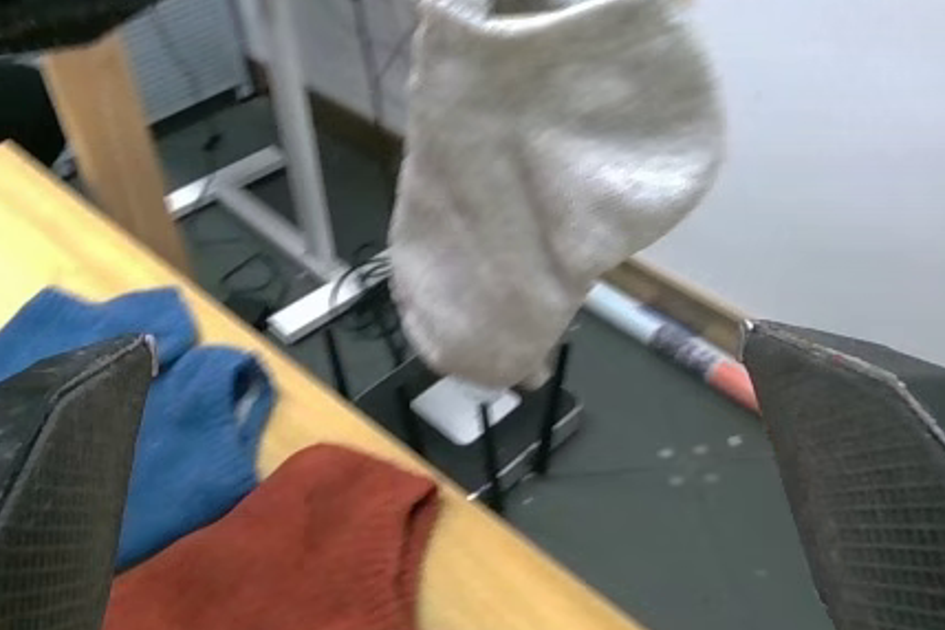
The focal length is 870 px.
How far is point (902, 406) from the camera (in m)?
0.074
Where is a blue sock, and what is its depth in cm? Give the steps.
Location: (210, 404)
Endpoints: (182, 537), (220, 347)
Size in the image = √((220 - 182)² + (537 - 347)²) = 194 px
True size ≈ 8.6 cm
Depth = focal length · true size / size in the image = 870 · 8.6 / 194 = 38.6 cm
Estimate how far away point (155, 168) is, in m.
0.566
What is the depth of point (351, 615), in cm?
29.7
